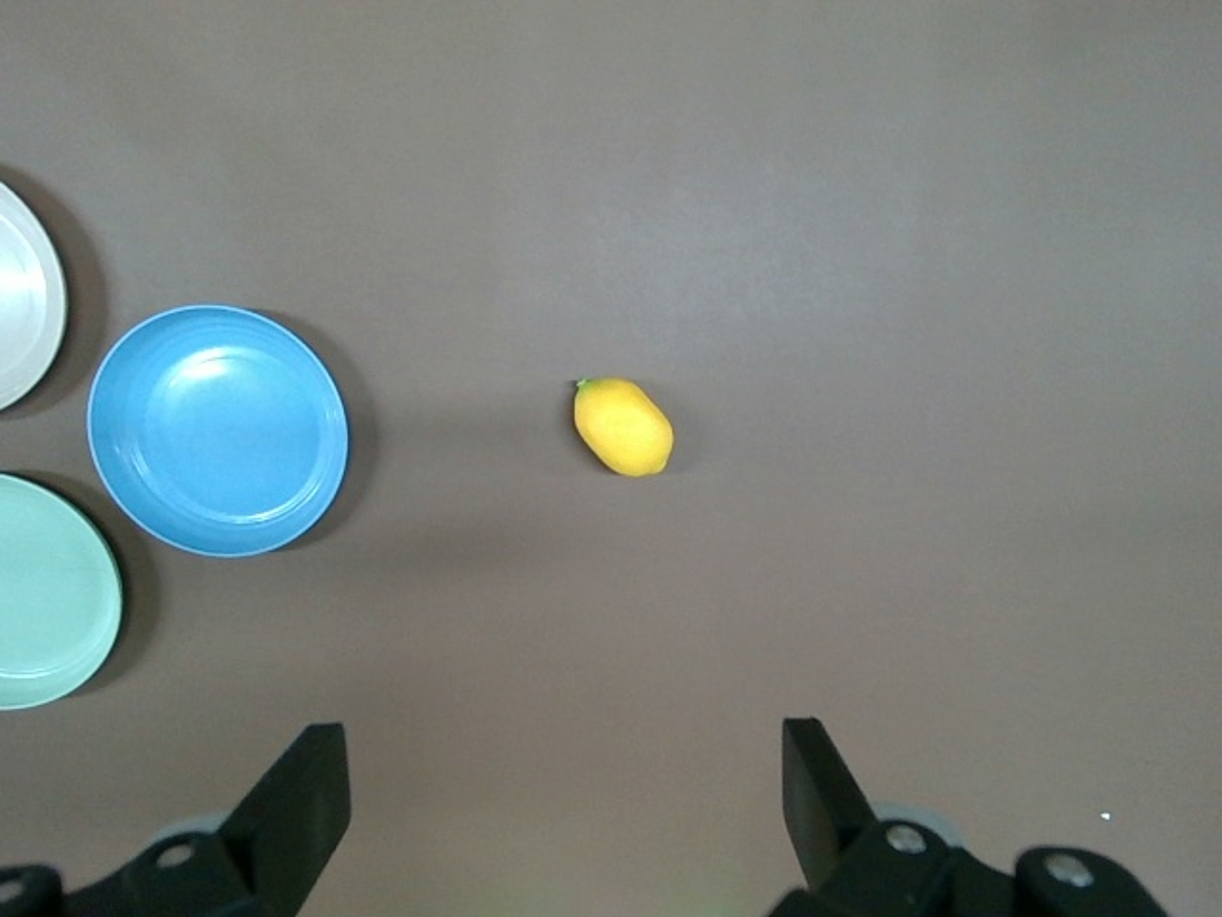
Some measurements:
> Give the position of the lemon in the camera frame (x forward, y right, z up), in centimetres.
(56.0, 0.4, 2.7)
